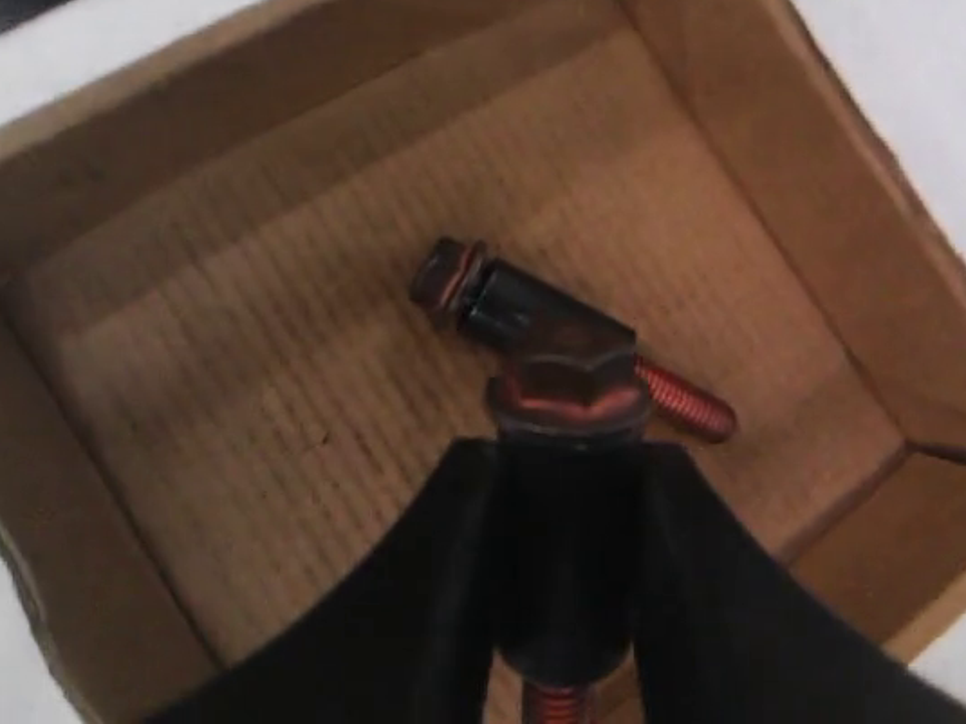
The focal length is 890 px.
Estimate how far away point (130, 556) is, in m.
0.162
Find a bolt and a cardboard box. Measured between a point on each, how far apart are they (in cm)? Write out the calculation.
Bolt: pixel (468, 289), depth ≈ 17.5 cm
Cardboard box: pixel (573, 78), depth ≈ 20.6 cm
Difference across the image ≈ 5.2 cm
Depth difference = 20.6 - 17.5 = 3.1 cm
Straight-line distance = √(difference across the image² + depth difference²) = √(5.2² + 3.1²) = 6.1 cm
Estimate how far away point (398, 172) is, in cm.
19.3
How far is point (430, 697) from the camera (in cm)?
6.4
